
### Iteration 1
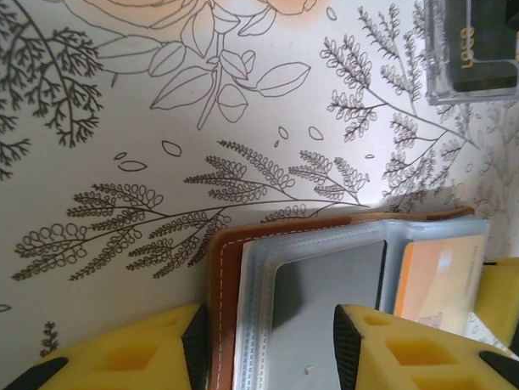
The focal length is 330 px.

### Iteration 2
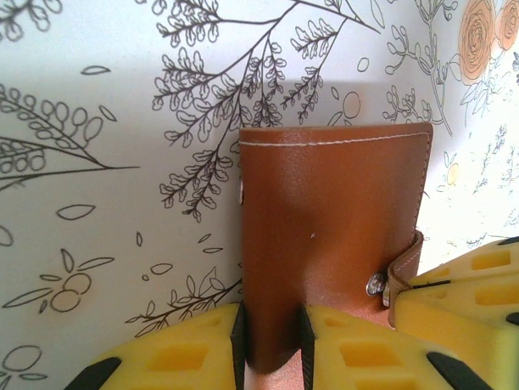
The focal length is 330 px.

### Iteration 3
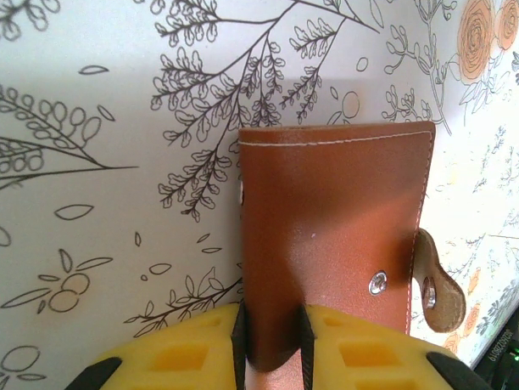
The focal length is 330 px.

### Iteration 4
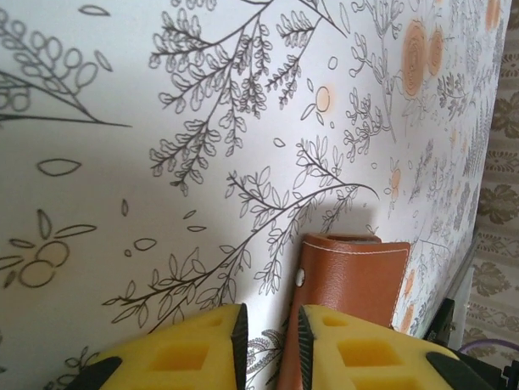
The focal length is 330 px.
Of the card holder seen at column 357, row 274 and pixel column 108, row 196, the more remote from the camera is the card holder seen at column 357, row 274.
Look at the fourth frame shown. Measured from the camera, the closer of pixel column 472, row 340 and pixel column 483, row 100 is pixel column 483, row 100.
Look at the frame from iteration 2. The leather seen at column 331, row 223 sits 3.4 inches from the camera.
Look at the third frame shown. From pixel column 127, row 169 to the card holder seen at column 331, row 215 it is 2.0 inches.
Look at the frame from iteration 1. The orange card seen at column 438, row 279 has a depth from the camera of 5.5 inches.
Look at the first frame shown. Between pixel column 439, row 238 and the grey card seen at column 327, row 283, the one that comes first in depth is the grey card seen at column 327, row 283.
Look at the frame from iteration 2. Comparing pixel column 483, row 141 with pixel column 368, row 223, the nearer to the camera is pixel column 368, row 223.
